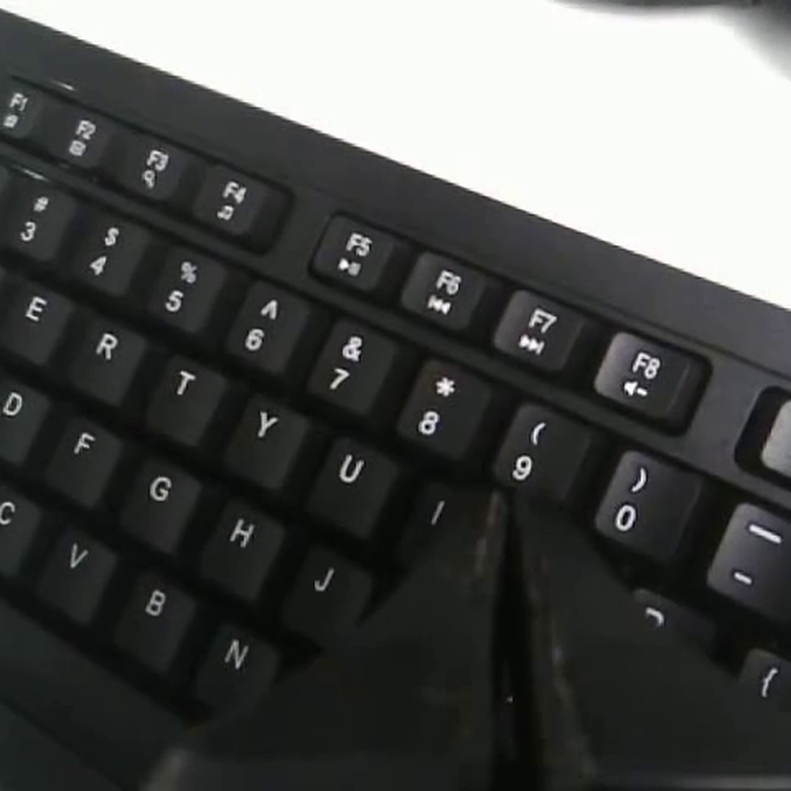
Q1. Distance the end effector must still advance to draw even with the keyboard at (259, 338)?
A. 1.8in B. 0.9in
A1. A

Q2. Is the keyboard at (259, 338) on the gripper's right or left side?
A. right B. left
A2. B

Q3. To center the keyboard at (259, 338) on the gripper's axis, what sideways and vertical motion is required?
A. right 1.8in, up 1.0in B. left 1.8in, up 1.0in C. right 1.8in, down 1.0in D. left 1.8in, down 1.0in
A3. B

